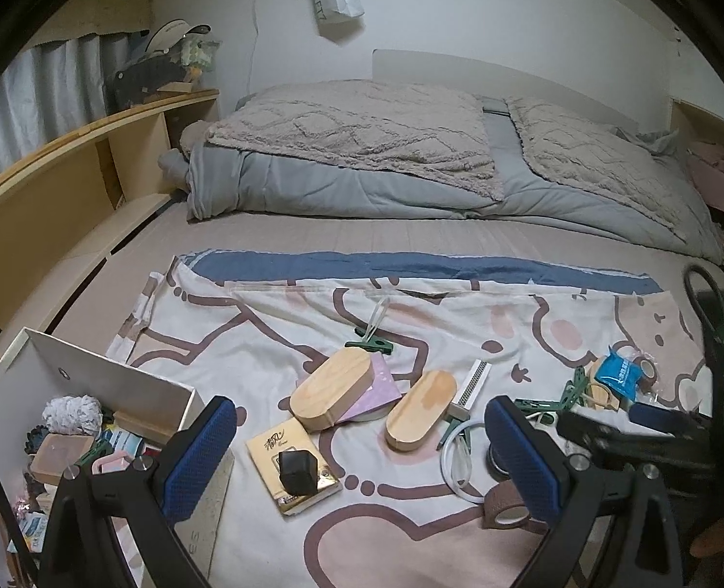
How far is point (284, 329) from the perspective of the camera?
33.7 cm

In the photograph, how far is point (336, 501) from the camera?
198 mm

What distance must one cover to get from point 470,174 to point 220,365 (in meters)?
0.604

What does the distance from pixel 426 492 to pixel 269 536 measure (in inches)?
5.29

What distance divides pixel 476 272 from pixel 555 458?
377mm

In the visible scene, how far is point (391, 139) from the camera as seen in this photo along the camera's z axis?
59.9 centimetres

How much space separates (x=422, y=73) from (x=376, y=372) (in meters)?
0.953

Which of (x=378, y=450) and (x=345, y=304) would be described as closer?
(x=378, y=450)

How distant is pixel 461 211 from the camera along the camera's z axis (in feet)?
2.025

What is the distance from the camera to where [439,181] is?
596 mm

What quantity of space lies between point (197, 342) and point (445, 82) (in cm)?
100.6

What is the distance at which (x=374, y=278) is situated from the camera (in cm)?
38.1

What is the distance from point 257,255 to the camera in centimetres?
45.7

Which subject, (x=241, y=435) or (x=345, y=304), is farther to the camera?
(x=345, y=304)

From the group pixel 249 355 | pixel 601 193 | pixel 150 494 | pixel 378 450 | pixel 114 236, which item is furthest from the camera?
pixel 601 193

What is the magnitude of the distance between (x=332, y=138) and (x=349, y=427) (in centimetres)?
57.0

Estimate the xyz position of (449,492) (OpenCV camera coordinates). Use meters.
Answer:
(0.073, 0.162, 0.199)

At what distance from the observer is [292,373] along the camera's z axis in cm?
30.0

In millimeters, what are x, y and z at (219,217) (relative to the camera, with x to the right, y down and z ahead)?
(-323, -179, 611)

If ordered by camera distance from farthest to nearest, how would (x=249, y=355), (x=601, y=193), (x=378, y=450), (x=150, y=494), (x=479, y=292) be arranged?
(x=601, y=193), (x=479, y=292), (x=249, y=355), (x=378, y=450), (x=150, y=494)

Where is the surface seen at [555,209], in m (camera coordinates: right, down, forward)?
(0.476, -0.217, 0.601)

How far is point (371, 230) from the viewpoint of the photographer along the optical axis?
57.0cm

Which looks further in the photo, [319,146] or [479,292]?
[319,146]
